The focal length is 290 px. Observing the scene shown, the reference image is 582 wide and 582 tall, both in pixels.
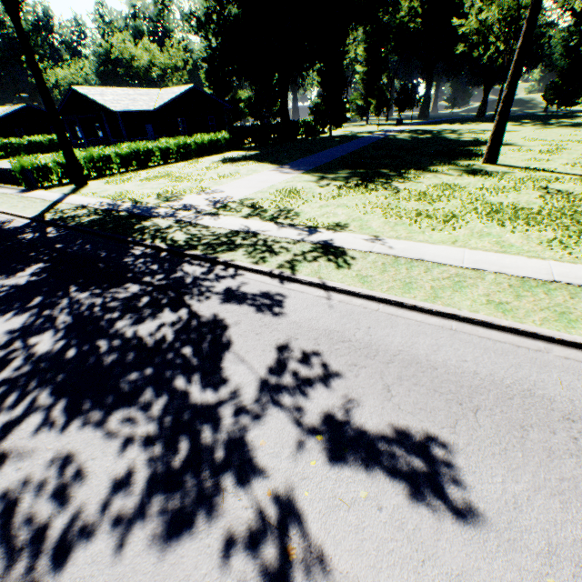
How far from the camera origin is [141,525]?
2973mm

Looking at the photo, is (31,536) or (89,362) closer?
(31,536)

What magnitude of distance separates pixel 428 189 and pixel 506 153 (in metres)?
13.8

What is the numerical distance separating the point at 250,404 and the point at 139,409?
1.59m

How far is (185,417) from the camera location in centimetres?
400

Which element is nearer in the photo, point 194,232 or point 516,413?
point 516,413

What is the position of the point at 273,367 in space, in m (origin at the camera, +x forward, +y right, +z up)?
(4.71, -0.29, -1.24)

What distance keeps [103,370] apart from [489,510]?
555 centimetres

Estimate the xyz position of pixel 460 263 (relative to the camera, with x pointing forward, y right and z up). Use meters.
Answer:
(7.19, 4.19, 0.69)

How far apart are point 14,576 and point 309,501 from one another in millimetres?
2812

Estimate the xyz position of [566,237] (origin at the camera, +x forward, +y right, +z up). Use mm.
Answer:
(8195, 7773, 1498)

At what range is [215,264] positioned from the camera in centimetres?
817

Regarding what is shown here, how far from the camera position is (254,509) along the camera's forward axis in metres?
3.03

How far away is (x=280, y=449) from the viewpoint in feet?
11.7

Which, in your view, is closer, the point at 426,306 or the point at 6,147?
the point at 426,306

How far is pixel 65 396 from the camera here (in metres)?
4.43

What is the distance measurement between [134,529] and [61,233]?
12.0 m

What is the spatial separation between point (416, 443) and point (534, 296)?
14.5 feet

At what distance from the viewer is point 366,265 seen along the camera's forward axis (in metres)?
7.33

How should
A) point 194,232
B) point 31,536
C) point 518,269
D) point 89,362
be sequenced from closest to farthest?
1. point 31,536
2. point 89,362
3. point 518,269
4. point 194,232

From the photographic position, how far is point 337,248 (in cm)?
832

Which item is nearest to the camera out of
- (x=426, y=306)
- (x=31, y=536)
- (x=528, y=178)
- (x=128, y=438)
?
(x=31, y=536)

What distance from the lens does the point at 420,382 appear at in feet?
14.1
